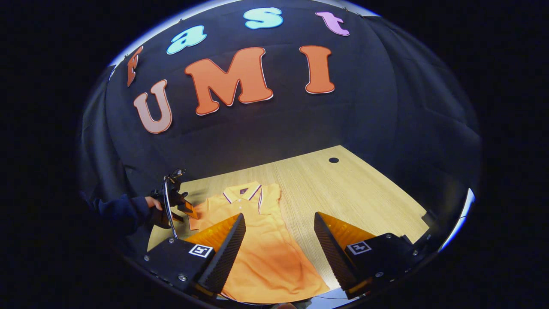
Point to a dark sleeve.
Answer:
(125, 210)

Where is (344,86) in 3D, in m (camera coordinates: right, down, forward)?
(0.351, -0.417, 0.546)

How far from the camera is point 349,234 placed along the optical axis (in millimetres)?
86

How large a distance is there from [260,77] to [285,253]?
2.319 ft

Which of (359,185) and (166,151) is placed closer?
(359,185)

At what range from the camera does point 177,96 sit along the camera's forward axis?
0.447m

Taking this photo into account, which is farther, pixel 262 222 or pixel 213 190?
pixel 213 190

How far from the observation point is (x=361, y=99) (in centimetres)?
59.7

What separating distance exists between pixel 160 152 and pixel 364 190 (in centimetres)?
102.9

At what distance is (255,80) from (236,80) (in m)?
0.082

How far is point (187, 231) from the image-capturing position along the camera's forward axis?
0.369 meters

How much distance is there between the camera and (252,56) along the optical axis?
0.416 metres

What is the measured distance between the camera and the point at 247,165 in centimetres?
74.3

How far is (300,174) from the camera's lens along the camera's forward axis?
0.619 m

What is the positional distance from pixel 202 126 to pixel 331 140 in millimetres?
687

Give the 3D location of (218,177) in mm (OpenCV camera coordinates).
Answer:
(-315, 123, 711)

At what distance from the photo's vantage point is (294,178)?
600 millimetres

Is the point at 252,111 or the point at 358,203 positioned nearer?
the point at 358,203
